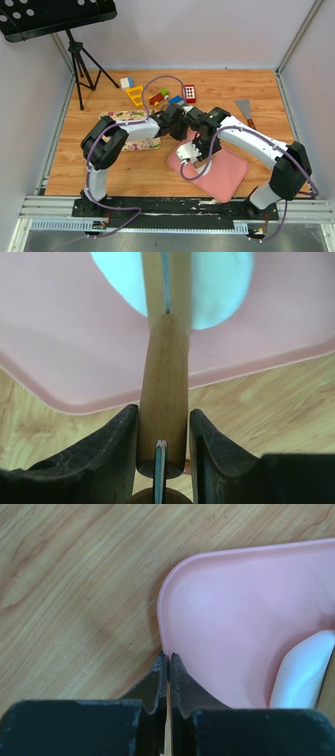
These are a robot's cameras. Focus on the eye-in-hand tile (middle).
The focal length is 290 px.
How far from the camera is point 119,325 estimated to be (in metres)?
0.24

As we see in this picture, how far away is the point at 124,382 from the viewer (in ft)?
0.97

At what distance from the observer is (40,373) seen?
28.7cm

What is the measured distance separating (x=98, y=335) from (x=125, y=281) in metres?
0.07

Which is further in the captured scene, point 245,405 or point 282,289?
point 245,405

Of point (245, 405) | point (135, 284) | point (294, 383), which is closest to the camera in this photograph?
point (135, 284)

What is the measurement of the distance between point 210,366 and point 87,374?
0.12m

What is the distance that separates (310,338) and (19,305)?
0.24 m

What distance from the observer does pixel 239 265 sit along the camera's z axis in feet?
0.62

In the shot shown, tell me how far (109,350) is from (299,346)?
0.565ft

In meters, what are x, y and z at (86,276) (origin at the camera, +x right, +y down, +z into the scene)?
(-0.060, -0.074, 0.211)

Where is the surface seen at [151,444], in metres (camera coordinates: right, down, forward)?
(-0.007, 0.029, 0.124)

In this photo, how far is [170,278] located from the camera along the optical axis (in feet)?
0.54

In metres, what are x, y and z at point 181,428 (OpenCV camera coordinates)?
(0.007, 0.023, 0.131)

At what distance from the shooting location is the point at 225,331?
0.24 meters

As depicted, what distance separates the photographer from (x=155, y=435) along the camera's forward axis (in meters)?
0.12

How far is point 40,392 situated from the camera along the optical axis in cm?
30.3

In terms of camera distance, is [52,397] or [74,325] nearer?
[74,325]

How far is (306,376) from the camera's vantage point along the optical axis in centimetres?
28.7

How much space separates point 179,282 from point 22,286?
126 mm

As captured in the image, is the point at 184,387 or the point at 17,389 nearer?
the point at 184,387

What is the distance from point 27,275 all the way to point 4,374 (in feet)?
0.41

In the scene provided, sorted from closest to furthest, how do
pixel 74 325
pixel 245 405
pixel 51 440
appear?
1. pixel 74 325
2. pixel 245 405
3. pixel 51 440
